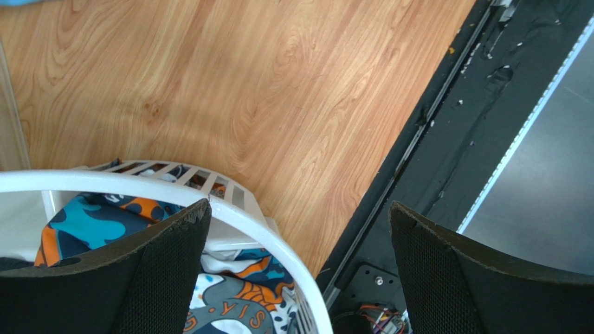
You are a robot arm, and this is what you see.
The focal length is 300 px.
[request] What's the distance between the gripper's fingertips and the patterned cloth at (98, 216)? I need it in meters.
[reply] 0.164 meters
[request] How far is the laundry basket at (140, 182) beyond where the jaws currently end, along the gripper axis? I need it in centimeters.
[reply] 3.7 centimeters
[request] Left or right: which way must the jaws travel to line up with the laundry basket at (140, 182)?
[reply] Left
